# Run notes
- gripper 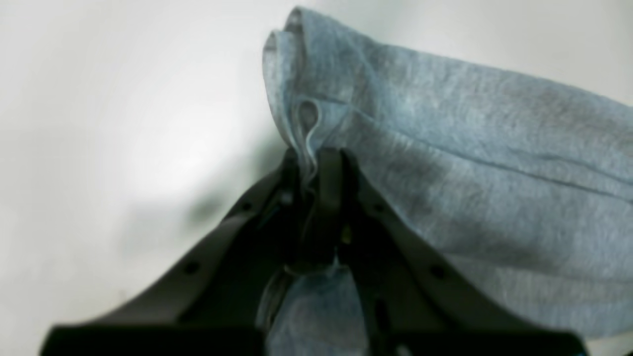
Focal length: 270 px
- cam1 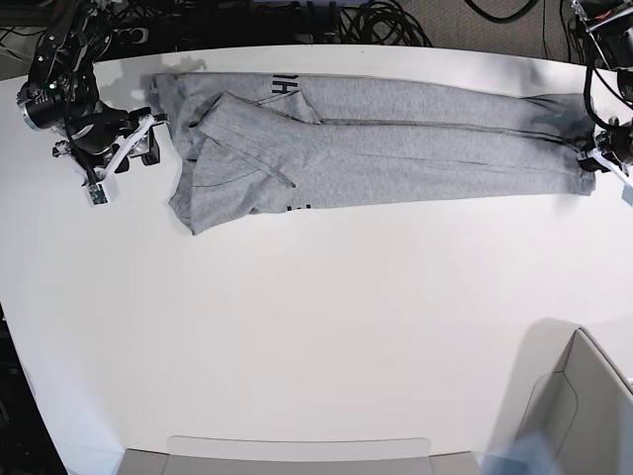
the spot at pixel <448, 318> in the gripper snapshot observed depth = 5.1 centimeters
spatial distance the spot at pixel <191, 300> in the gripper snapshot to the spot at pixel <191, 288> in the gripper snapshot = 0.4 centimeters
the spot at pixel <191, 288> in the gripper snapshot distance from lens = 5.6 centimeters
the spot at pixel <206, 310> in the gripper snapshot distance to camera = 5.5 centimeters
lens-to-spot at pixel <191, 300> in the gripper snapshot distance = 5.3 centimeters
